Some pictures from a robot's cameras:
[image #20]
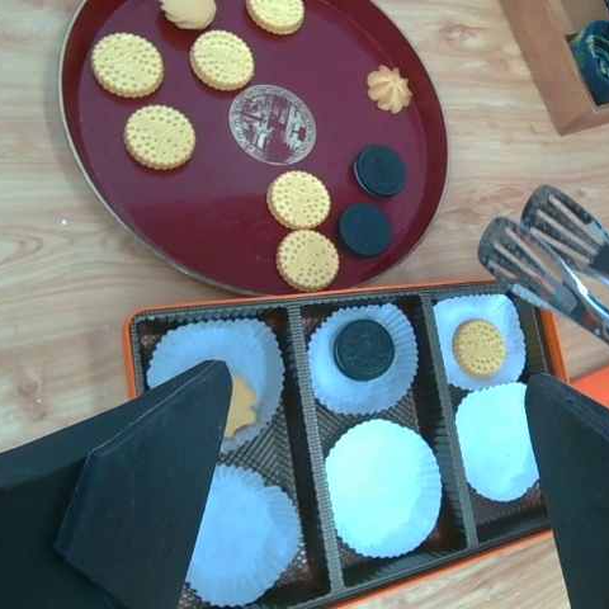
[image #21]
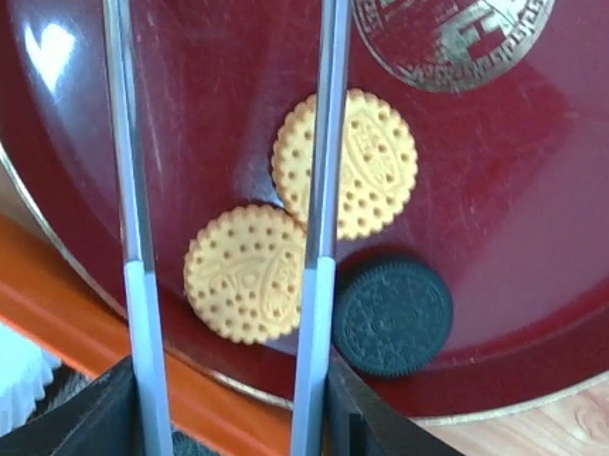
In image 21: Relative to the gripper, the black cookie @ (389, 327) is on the right.
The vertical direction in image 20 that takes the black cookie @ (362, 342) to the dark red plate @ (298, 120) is up.
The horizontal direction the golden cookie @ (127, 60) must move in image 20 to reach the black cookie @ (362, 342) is right.
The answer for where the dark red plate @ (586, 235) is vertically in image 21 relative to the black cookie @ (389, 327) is up.
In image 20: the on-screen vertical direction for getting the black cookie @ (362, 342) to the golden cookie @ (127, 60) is up
